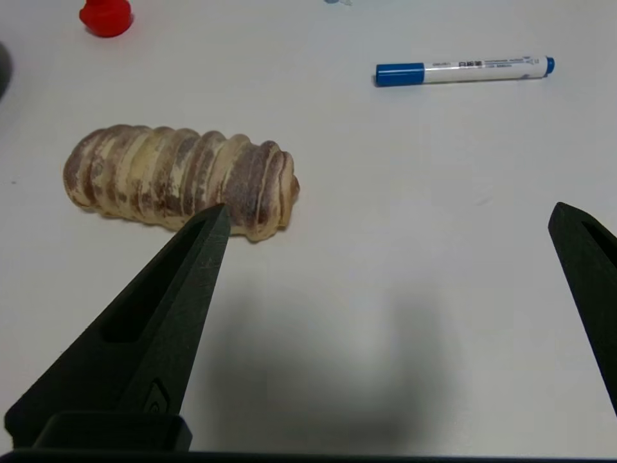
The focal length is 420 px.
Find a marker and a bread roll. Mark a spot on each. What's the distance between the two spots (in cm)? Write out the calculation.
Marker: at (461, 69), depth ≈ 34.4 cm
Bread roll: at (179, 177), depth ≈ 25.0 cm
Difference across the image ≈ 21.9 cm
Depth difference = 34.4 - 25.0 = 9.4 cm
Distance = √(difference across the image² + depth difference²) = √(21.9² + 9.4²) = 23.8 cm
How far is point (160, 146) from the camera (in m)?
0.261
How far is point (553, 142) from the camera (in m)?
0.315
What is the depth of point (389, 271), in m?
0.256
